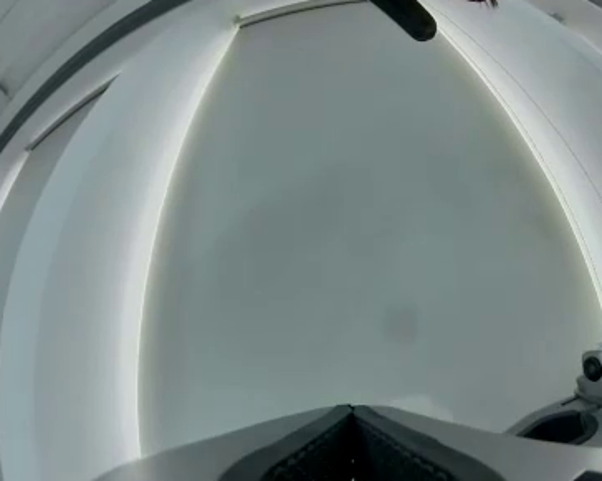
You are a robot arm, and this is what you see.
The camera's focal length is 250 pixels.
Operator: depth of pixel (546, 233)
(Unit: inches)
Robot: 11.1
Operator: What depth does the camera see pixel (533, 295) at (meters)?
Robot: 0.248
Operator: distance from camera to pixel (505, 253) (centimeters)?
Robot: 28.8
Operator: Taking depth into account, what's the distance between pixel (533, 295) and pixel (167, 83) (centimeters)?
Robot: 93.3
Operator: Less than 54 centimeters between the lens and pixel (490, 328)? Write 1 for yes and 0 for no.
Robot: 1
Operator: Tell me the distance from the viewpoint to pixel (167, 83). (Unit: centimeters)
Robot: 63.2
